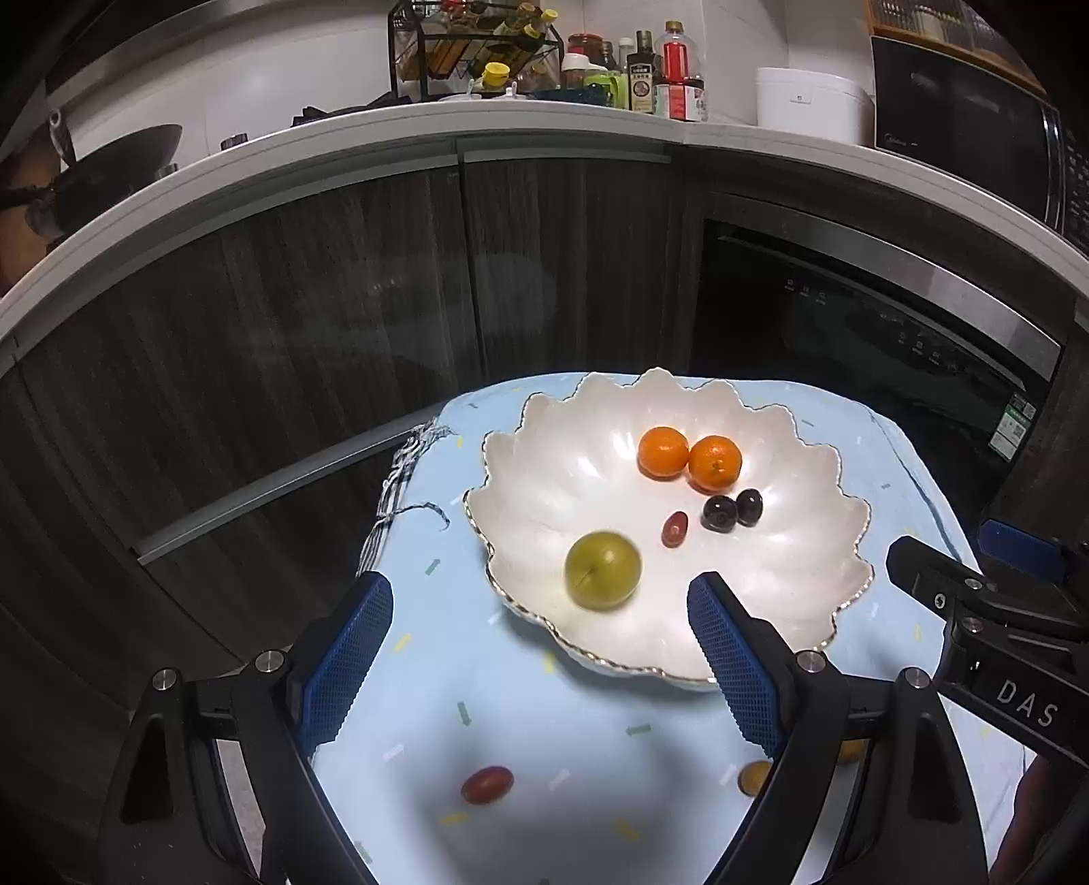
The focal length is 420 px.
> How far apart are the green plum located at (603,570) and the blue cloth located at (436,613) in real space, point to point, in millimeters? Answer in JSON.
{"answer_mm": 119}
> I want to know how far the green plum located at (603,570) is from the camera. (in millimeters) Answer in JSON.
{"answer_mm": 238}
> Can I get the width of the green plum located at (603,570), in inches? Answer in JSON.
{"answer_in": 1.8}
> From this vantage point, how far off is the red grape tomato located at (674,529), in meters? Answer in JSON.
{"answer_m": 0.294}
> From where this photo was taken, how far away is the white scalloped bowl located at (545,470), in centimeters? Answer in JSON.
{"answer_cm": 33.7}
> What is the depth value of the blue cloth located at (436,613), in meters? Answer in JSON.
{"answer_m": 0.268}
